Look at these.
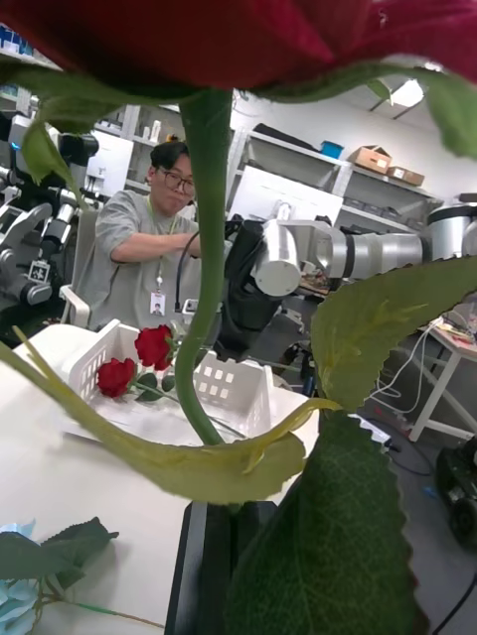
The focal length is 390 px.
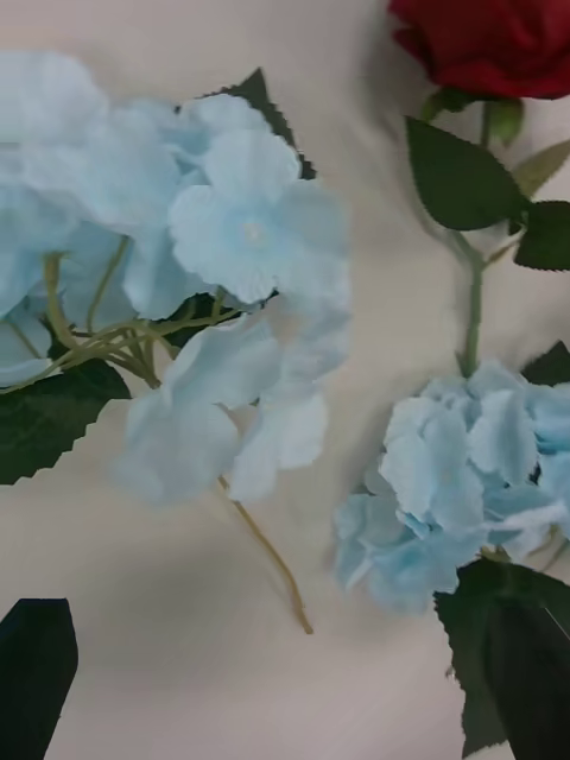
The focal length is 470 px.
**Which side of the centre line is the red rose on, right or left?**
right

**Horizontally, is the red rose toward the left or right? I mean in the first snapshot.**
left

